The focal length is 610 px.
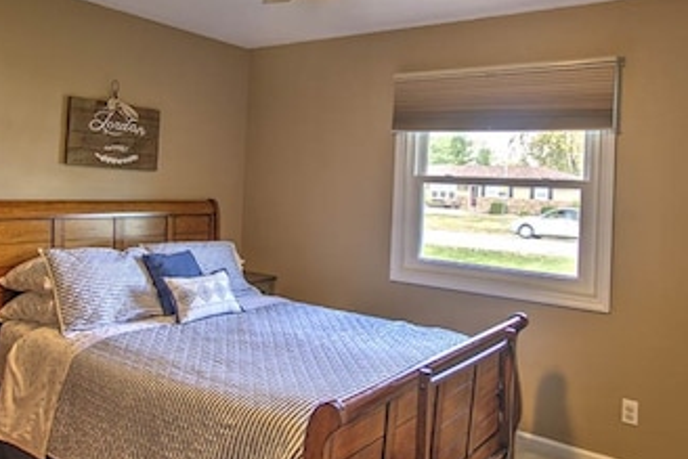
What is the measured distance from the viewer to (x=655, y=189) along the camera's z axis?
118 inches

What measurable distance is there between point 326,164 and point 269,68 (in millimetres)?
903

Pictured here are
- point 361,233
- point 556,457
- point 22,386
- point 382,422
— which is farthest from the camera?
point 361,233

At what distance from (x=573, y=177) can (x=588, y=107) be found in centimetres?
39

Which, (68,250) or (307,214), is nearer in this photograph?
(68,250)

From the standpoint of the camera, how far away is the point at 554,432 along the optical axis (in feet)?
11.0

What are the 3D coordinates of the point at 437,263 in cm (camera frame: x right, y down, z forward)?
(57, 19, 375)

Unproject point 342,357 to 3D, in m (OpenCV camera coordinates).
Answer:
(0.00, 0.51, 2.52)

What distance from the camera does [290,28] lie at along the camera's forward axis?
12.7ft

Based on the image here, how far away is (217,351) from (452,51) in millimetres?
2217

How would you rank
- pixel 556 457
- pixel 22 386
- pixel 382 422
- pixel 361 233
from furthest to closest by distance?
pixel 361 233 > pixel 556 457 > pixel 22 386 > pixel 382 422

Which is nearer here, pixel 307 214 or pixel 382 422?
pixel 382 422

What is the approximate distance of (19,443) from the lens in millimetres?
2658

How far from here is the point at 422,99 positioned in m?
3.66

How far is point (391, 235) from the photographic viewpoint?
3.86m

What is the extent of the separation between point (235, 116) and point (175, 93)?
587 millimetres

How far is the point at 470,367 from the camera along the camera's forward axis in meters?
2.43

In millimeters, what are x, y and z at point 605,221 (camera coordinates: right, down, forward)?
(1348, -55, 3147)

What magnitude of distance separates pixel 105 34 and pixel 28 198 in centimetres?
106

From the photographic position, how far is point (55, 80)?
10.9ft

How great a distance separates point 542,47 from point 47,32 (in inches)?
107

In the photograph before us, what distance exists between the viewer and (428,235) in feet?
12.5

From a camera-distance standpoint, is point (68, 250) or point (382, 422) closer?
point (382, 422)
